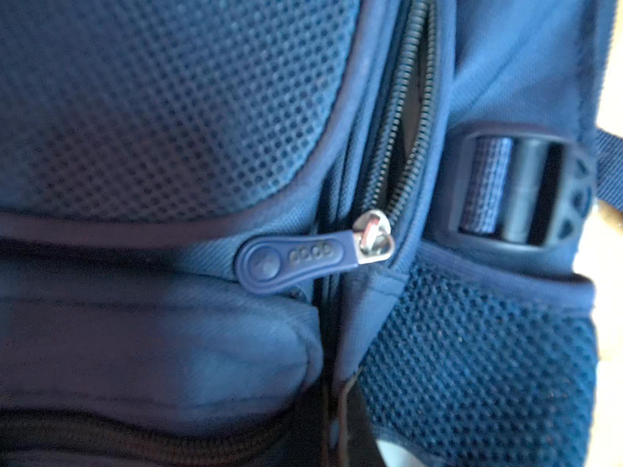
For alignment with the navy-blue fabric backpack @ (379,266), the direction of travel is right.
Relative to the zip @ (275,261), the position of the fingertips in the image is lower.
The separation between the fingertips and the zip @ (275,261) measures 5.0 cm.
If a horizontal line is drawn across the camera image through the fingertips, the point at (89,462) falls below it.
